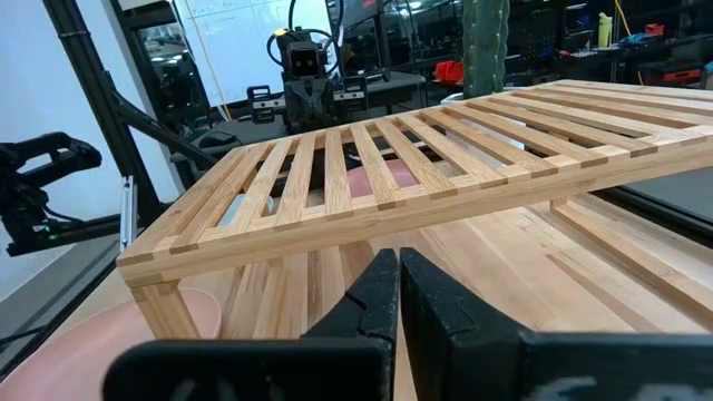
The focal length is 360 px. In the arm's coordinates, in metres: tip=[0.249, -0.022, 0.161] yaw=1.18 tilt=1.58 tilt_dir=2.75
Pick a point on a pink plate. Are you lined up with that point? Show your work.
Pink plate: pixel (60, 373)
Spot straight below the gripper: (402, 307)
Error right in the image ≈ -0.353 m
Error up in the image ≈ 0.184 m (measured parallel to the ground, though from here the point appears below the landing spot)
Image right, in the arm's axes = (cos(yaw), sin(yaw)) = (cos(1.18), sin(1.18)) = (0.381, 0.925)
Image up, in the arm's axes = (-sin(yaw), cos(yaw)) = (-0.925, 0.381)
Move = error right * image right + error up * image up = -0.353 * (0.381, 0.925) + 0.184 * (-0.925, 0.381) = (-0.305, -0.256) m
Goal = tip + move = (0.249, -0.022) + (-0.305, -0.256) = (-0.056, -0.278) m
Distance to move = sqrt((-0.305)^2 + (-0.256)^2) = 0.398 m
Lined up (within 0.02 m)? 0.398 >= 0.02, so no
